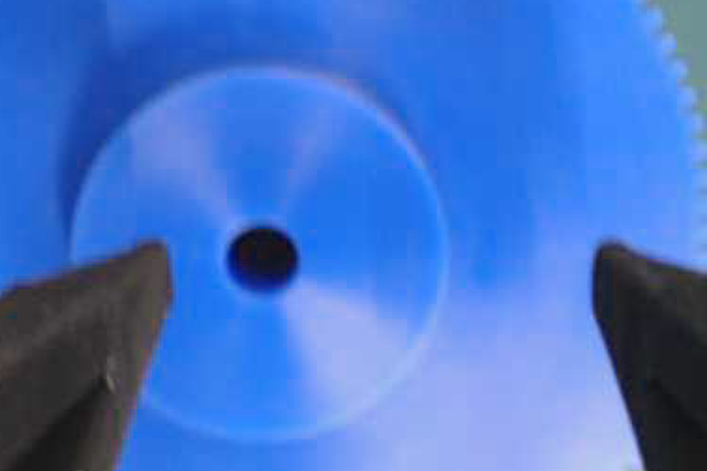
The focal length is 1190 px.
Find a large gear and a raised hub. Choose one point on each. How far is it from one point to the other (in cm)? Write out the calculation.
Large gear: pixel (402, 60), depth ≈ 18.6 cm
Raised hub: pixel (259, 258), depth ≈ 19.2 cm
Offset across the image ≈ 3.8 cm
Depth offset = 19.2 - 18.6 = 0.6 cm
Straight-line distance = sqrt(offset across the image^2 + depth offset^2) = sqrt(3.8^2 + 0.6^2) = 3.8 cm
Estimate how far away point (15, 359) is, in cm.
10.4
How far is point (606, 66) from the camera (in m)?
0.189
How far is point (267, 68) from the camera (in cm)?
18.2
